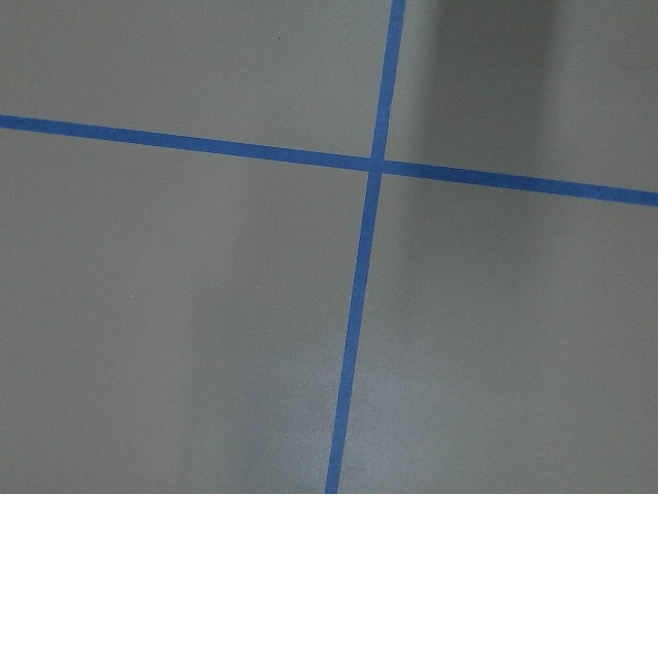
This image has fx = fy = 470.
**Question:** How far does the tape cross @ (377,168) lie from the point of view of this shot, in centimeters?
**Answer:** 35.9

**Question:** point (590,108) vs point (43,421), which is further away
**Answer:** point (43,421)

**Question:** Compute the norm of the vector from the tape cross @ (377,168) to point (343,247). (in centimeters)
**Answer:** 6.5

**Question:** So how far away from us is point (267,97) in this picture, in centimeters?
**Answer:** 36.0

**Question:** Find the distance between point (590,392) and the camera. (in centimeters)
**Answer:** 36.2

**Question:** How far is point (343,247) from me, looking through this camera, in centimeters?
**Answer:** 36.6

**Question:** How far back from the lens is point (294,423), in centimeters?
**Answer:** 38.1

